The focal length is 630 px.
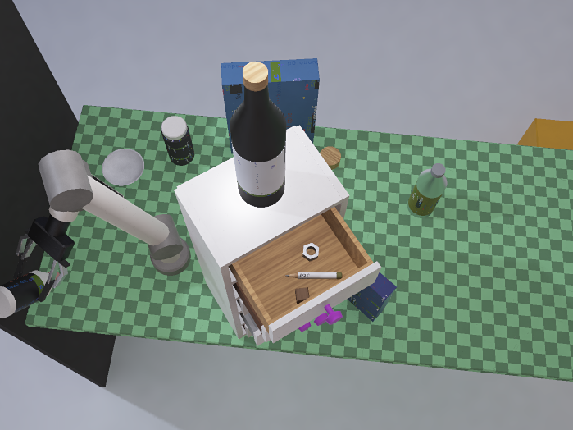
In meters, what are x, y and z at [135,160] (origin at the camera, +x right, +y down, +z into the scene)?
(-0.379, -0.137, 1.582)

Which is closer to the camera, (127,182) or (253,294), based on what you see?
(253,294)

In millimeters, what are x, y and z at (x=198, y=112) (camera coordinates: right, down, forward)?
(-380, -443, 2732)

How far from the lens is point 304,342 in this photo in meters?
1.411

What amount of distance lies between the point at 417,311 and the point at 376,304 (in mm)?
168

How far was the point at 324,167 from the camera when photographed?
102.9 centimetres

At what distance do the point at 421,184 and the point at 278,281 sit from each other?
51.9cm

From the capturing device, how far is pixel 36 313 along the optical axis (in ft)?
4.693

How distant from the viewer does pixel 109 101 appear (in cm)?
275.0

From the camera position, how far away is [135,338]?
7.659 feet

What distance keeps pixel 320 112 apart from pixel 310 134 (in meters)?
1.230

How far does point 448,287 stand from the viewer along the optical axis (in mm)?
1467

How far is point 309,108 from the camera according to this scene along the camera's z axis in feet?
4.716

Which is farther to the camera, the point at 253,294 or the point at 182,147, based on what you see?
the point at 182,147

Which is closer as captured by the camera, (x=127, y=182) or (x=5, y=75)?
(x=5, y=75)

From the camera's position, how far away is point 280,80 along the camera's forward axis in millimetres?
1335

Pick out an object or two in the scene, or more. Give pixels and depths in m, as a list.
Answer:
- nut (314, 249): 1.065 m
- box (374, 297): 1.304 m
- jar (178, 140): 1.475 m
- bottle (17, 294): 1.268 m

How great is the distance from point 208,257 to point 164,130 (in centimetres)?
51.8
